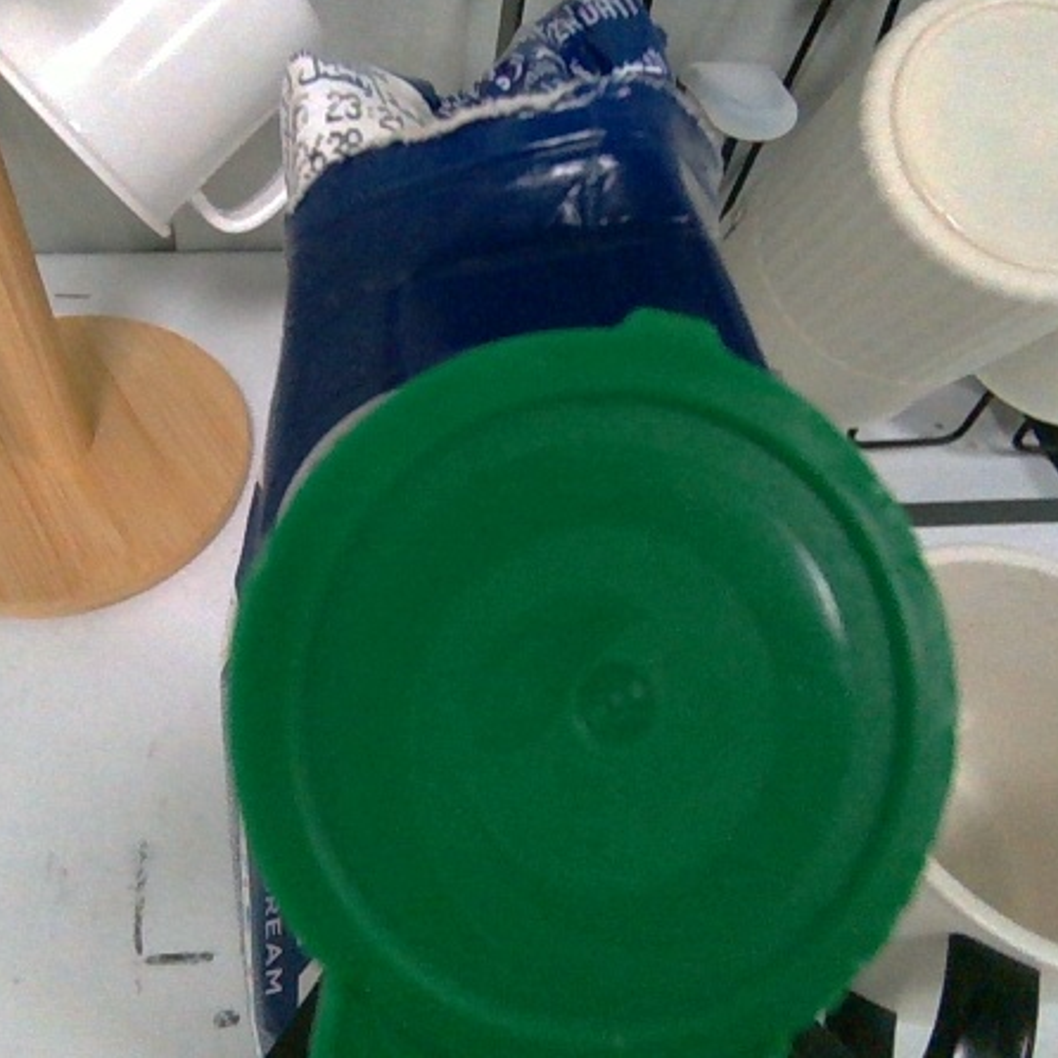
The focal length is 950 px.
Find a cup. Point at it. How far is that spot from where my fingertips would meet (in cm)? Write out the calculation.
Where the fingertips would meet: at (478, 702), depth ~ 10.2 cm
Cup: at (961, 202), depth ~ 19.3 cm
Ahead = object depth - fingertip depth = 19.3 - 10.2 = 9.1 cm
Right of the fingertips ~ 10.8 cm
Down from the fingertips ~ -8.3 cm
Distance = sqrt(ahead**2 + right**2 + down**2) = sqrt(9.1**2 + 10.8**2 + (-8.3)**2) = 16.4 cm
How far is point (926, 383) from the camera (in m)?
0.24
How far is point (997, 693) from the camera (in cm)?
24.7
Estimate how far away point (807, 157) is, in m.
0.22
